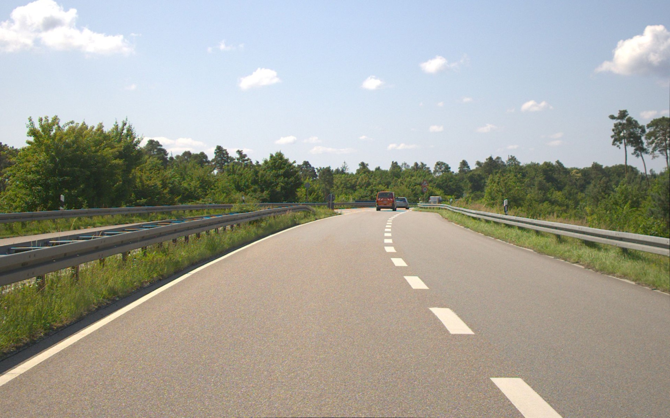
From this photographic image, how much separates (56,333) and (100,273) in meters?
4.57

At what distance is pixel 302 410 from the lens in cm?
841

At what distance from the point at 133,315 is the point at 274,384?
5509mm

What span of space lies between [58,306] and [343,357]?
12.1 ft

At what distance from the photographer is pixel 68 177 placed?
5984cm

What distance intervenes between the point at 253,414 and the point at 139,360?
271cm

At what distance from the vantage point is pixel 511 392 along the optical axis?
9.24m

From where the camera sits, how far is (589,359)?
1118 cm

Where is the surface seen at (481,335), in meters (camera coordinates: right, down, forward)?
(1.61, 1.40, 12.92)

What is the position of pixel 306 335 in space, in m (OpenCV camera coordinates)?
(-0.28, 1.39, 12.80)

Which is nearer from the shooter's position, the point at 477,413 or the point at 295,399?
the point at 477,413

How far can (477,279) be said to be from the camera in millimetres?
21251

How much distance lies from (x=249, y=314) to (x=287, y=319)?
0.69 m

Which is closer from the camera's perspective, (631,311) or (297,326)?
(297,326)

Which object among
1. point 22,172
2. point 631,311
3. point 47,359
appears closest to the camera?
point 47,359

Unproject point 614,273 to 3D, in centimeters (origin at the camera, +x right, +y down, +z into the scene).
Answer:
(546, 132, 2316)

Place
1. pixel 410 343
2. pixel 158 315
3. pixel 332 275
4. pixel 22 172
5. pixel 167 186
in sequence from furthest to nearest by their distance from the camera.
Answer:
pixel 167 186
pixel 22 172
pixel 332 275
pixel 158 315
pixel 410 343

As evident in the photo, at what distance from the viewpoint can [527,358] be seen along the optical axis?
36.7ft

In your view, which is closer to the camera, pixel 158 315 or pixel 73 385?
pixel 73 385

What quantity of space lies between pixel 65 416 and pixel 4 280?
3.65 meters

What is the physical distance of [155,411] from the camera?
27.2ft

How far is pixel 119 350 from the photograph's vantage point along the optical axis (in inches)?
449

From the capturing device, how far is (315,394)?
9.16m
